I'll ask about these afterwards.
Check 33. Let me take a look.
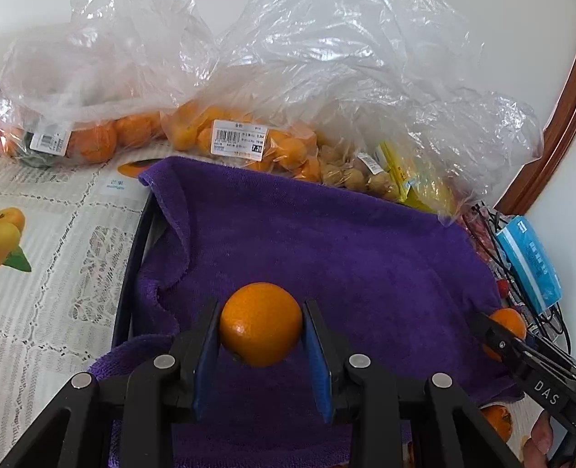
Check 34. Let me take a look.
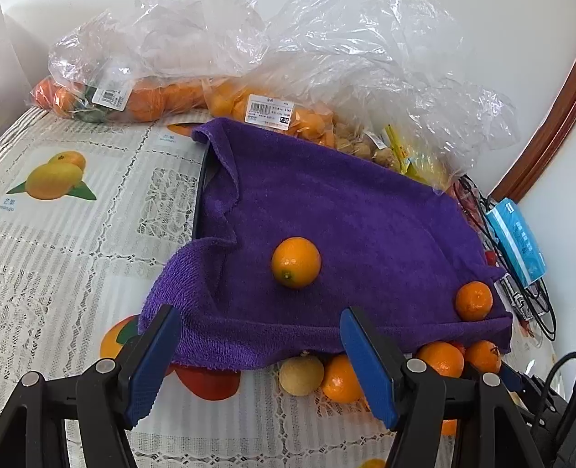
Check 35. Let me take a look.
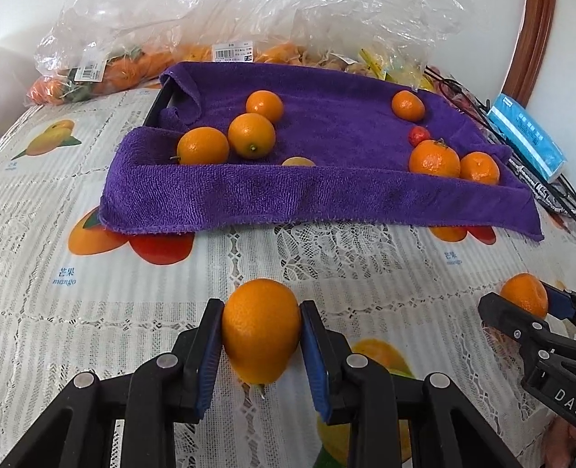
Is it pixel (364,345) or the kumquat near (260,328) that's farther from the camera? Pixel (364,345)
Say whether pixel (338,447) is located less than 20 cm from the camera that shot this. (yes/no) Yes
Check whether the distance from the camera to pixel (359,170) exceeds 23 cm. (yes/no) No
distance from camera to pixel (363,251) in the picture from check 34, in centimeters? About 25.1 cm
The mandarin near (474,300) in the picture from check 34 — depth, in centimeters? About 23.0 cm
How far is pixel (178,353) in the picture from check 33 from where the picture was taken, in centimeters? About 7.6 cm
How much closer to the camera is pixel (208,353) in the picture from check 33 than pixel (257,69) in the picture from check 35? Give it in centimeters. 18.6 cm
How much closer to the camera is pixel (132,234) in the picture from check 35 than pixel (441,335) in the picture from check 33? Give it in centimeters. 7.8 cm
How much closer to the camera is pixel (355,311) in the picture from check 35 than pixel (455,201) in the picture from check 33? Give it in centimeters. 12.3 cm
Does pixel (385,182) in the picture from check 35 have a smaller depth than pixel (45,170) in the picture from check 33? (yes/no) Yes
